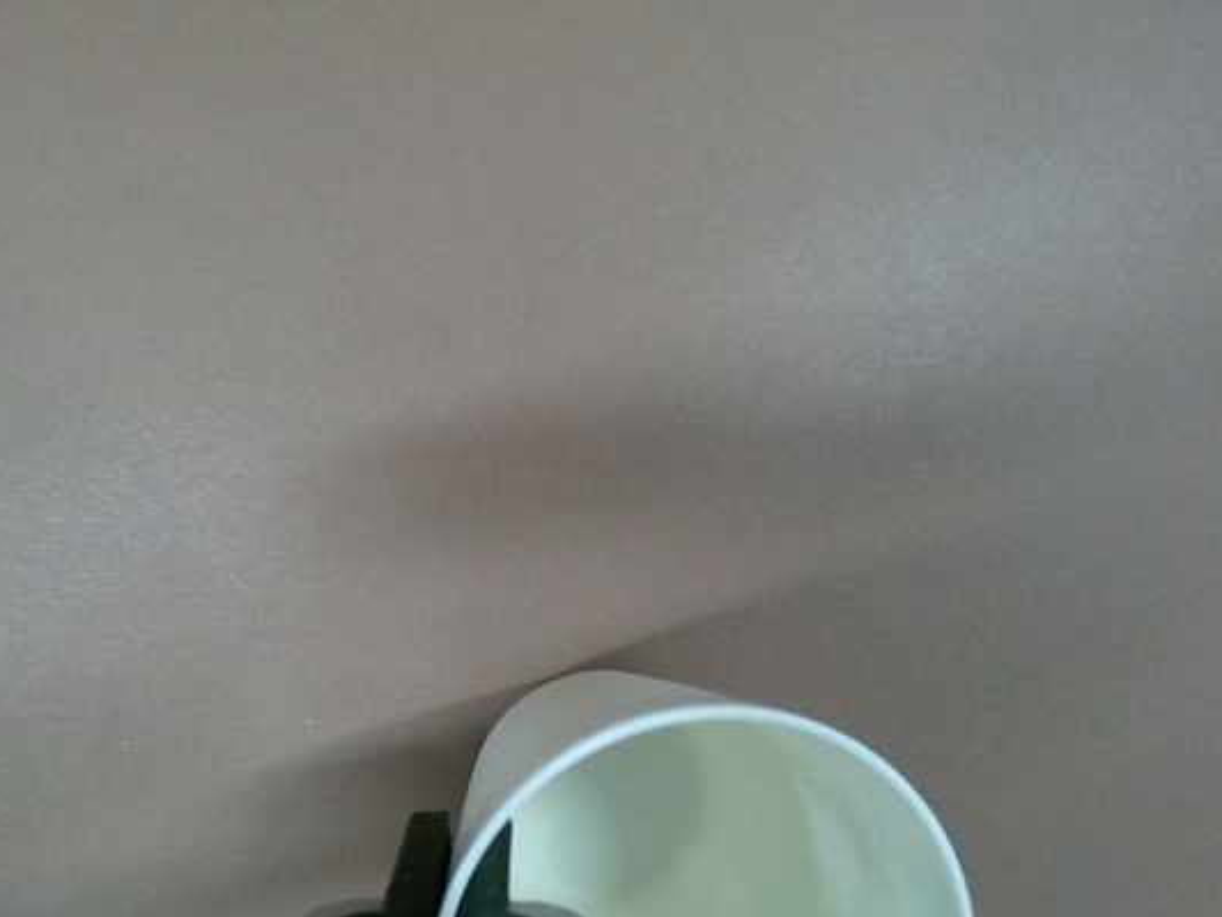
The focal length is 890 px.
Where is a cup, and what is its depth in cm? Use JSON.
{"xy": [717, 821], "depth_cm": 19.3}
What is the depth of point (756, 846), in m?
0.182
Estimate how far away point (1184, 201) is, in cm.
21.0
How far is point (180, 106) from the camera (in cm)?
19.0
